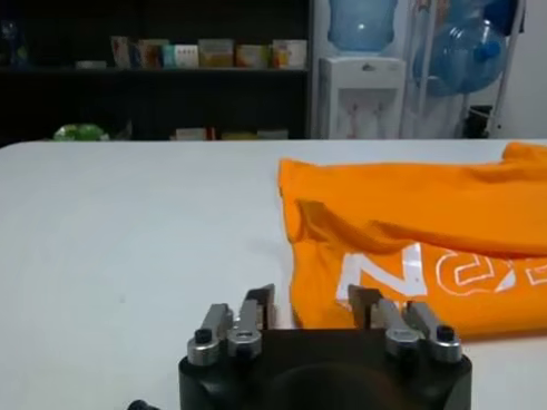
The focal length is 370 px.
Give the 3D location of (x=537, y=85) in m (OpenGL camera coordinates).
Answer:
(1.325, 0.600, -1.770)

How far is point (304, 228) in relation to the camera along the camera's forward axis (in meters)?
0.319

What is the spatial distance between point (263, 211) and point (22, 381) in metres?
0.231

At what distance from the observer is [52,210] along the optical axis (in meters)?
0.384

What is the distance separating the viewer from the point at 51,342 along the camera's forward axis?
0.708ft

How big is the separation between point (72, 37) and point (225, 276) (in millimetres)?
1797

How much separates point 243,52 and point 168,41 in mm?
345

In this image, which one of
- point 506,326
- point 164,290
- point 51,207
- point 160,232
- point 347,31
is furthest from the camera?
point 347,31

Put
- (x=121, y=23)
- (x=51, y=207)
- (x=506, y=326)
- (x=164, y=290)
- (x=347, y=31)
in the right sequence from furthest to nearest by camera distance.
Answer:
(x=121, y=23) > (x=347, y=31) > (x=51, y=207) > (x=164, y=290) > (x=506, y=326)

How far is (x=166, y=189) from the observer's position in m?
0.429

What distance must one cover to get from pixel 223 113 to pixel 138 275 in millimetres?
1574

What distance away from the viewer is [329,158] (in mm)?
526

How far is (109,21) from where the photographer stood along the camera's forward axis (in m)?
1.630

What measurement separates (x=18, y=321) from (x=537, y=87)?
7.346ft

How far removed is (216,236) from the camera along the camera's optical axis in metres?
0.327

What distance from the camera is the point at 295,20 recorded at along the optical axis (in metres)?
1.639

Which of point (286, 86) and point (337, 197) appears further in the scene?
point (286, 86)

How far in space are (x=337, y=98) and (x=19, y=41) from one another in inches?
49.80

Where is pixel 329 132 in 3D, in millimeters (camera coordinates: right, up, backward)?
(226, 292, -1471)

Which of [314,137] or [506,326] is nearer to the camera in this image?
[506,326]

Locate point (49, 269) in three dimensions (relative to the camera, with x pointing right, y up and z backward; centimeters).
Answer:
(-17.0, -4.9, -28.6)

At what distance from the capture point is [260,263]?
28.6 centimetres
